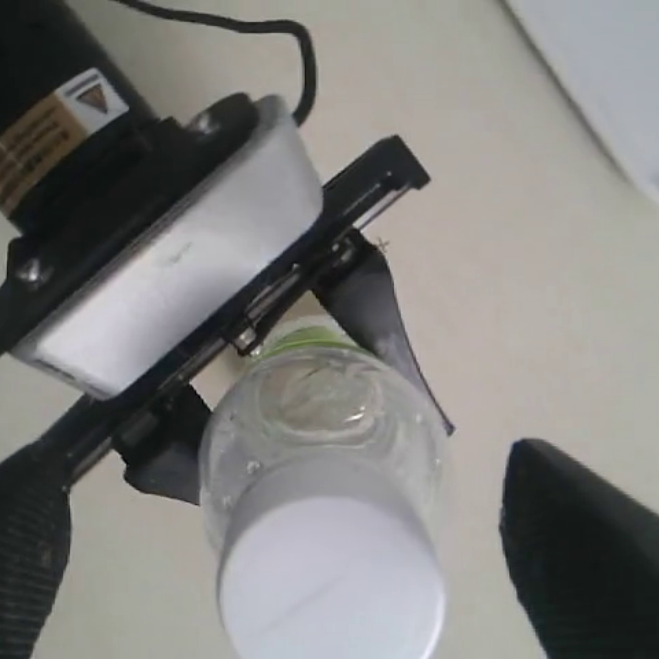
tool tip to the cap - 15 mm
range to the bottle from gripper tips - 18 mm
